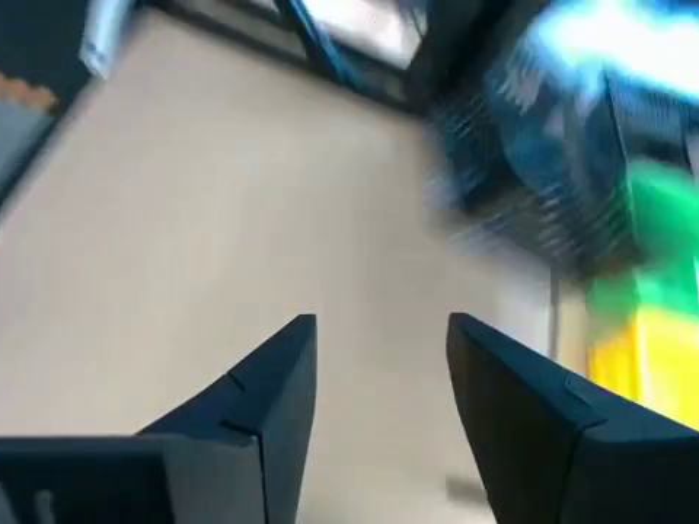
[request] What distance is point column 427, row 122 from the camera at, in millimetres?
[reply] 638 mm.
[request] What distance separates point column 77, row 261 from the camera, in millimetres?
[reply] 437 mm.
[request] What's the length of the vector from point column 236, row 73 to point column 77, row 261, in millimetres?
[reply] 294 mm.
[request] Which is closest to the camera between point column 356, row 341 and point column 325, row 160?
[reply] Point column 356, row 341.
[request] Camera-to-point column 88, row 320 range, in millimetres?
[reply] 419 mm.
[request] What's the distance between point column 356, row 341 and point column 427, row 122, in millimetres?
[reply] 325 mm.
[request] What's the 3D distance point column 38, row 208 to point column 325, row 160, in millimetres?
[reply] 300 mm.
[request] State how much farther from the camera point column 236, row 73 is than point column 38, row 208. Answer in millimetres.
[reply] 134 mm.
